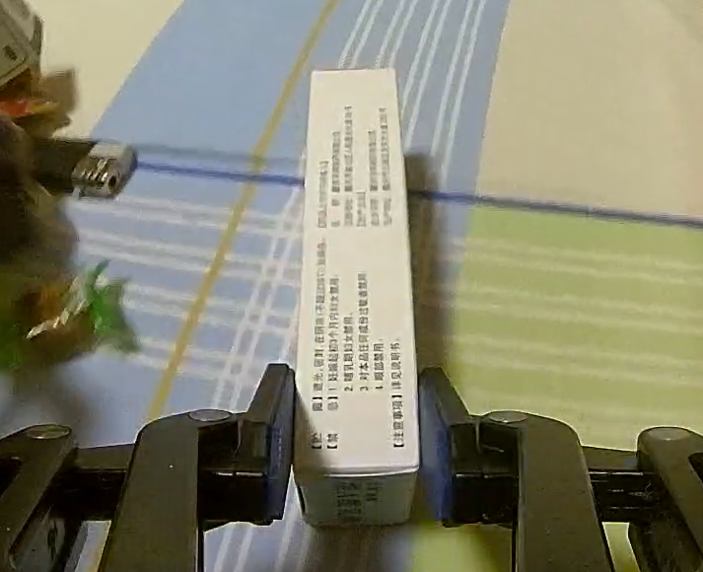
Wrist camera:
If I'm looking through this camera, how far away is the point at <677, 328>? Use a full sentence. The z-distance from the camera to the point at <677, 328> is 20.2 cm.
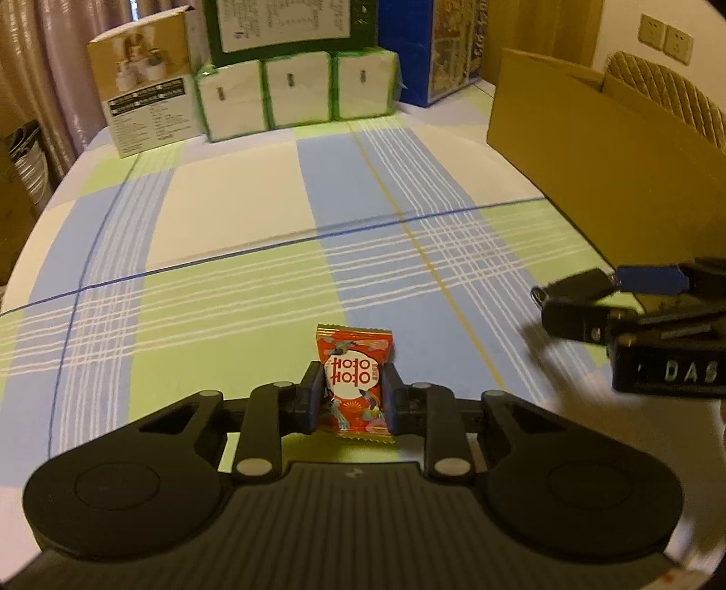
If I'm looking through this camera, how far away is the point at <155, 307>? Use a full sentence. The z-distance from the camera to the point at <155, 307> is 21.5 cm.
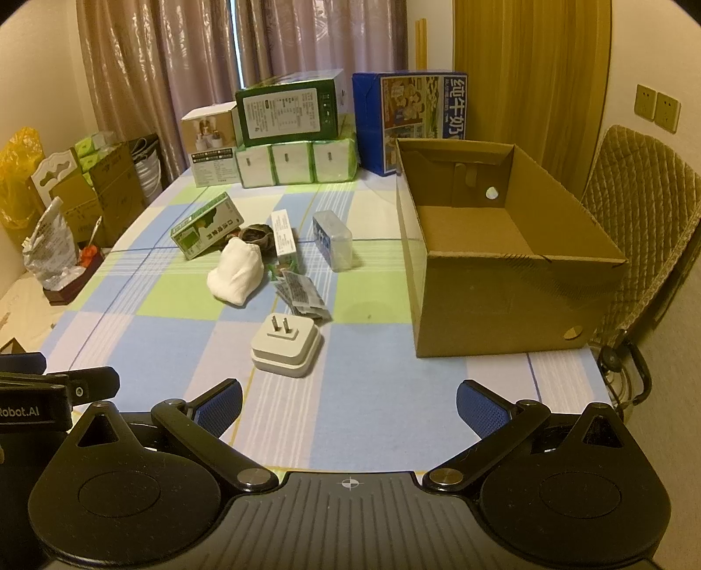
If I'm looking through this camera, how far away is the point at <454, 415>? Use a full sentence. The z-distance from the camera to the point at <454, 415> is 28.4 cm.
